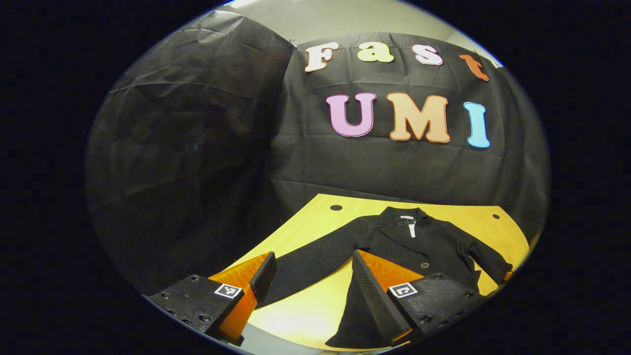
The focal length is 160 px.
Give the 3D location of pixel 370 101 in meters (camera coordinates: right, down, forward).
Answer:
(0.289, -0.462, 0.691)

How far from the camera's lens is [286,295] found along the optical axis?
9.17 inches

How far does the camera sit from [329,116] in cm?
81.0

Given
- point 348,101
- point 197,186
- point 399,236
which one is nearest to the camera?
point 399,236

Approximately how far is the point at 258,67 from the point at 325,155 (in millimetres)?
720

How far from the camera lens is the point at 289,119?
892 millimetres

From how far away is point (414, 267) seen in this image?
10.05 inches

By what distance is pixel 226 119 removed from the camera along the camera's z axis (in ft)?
1.82

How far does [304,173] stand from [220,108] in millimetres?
628

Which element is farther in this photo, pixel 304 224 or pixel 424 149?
pixel 424 149

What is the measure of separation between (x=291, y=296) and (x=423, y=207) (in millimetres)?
619

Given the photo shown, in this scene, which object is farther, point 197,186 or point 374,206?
point 374,206

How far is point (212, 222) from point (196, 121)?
47.9 centimetres

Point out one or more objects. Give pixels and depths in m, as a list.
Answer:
- jacket (419, 247): 0.327 m

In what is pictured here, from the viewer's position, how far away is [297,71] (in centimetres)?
79.7

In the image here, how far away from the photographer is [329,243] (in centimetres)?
40.2

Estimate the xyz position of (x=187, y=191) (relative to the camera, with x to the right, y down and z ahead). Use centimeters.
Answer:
(-47.5, 5.2, 43.4)

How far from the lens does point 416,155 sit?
2.132ft
